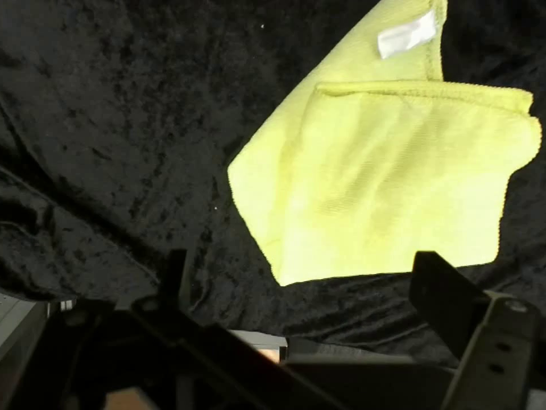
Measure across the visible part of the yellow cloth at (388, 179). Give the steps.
Physical span ~ 19.5 cm
Edges: (286, 285), (479, 85)
Span in the image = sqrt((479 - 286)**2 + (285 - 85)**2) = 278 px
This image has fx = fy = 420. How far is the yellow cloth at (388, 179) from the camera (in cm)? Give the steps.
Depth = focal length * physical span / span in the image = 420 * 19.5 / 278 = 29.5 cm
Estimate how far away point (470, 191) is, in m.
0.291
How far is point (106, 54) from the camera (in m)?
0.301
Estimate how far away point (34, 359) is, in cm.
9.3
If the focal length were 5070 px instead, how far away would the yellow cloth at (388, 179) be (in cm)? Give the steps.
Depth = focal length * physical span / span in the image = 5070 * 19.5 / 278 = 355.6 cm
